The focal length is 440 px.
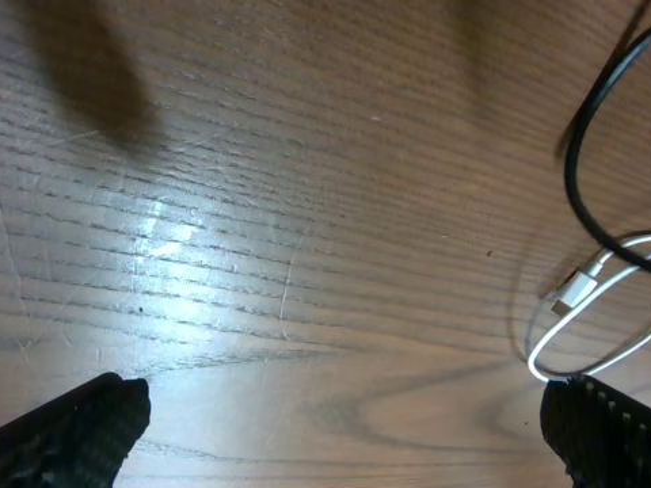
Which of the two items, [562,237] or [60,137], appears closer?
[60,137]

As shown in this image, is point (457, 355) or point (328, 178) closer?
point (328, 178)

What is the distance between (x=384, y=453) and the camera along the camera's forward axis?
242 mm

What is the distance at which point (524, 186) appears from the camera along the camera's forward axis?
171 mm

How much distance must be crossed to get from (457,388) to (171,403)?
14.2 cm

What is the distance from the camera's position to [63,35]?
108mm

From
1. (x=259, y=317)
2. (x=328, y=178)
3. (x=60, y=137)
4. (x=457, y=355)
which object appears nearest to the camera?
(x=60, y=137)

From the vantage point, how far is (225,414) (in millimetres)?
191

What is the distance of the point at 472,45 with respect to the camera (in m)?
0.136

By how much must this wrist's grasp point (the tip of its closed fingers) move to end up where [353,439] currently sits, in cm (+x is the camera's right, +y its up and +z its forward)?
(1.1, -6.7, 13.1)

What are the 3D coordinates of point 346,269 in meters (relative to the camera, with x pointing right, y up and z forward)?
(0.008, -0.010, 0.168)

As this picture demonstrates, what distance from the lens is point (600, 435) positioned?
7.9 cm

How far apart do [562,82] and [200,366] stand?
17.0 centimetres

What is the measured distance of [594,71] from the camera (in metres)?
0.152

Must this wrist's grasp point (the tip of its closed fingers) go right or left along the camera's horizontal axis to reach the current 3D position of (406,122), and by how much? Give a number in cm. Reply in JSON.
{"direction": "right", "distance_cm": 2.3}

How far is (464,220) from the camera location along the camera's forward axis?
171 millimetres

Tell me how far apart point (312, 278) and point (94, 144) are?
0.272ft

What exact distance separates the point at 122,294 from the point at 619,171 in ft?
0.658

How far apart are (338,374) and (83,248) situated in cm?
11.5

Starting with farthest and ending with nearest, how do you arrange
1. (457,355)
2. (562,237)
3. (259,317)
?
(457,355), (562,237), (259,317)

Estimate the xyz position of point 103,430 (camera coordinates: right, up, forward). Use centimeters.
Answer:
(-4.4, -3.7, 8.8)

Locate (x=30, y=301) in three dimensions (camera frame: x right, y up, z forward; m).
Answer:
(-0.091, -0.018, 0.140)

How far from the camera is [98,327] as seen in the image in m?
0.151

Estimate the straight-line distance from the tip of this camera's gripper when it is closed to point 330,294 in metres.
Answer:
0.078

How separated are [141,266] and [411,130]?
0.098 metres

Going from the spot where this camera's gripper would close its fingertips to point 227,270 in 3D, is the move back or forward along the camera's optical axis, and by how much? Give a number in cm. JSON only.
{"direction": "forward", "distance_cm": 5.9}

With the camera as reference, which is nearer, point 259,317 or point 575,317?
point 259,317
